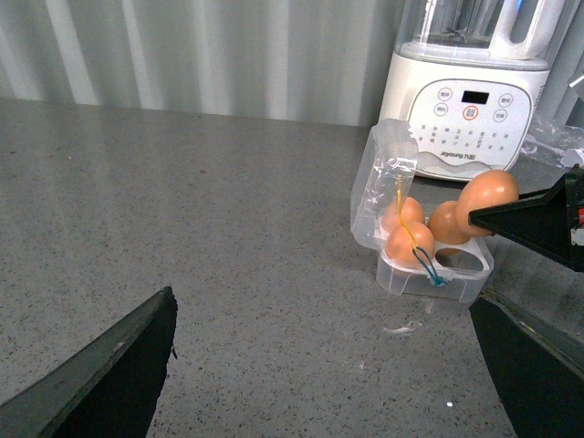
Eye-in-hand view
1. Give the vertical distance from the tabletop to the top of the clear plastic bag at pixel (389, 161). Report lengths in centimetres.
13.7 cm
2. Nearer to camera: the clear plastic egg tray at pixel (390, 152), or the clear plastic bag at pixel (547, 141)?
The clear plastic egg tray
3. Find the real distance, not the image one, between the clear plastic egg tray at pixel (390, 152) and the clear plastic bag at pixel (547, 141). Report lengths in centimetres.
58.4 cm
